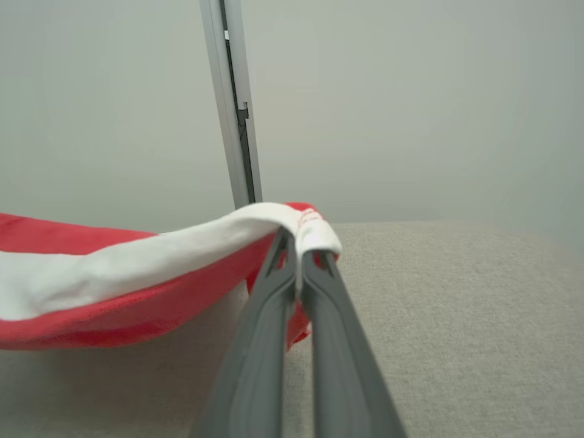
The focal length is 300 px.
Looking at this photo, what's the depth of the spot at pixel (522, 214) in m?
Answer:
0.706
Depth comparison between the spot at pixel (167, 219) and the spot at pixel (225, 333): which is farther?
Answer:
spot at pixel (167, 219)
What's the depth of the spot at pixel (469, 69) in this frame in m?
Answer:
0.580
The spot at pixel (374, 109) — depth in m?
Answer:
0.628
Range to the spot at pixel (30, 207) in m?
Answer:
0.772
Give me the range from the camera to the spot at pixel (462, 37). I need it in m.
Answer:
0.557
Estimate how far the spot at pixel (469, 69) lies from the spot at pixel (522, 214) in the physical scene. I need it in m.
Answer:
0.383
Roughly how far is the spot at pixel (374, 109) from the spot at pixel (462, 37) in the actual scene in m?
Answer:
0.211
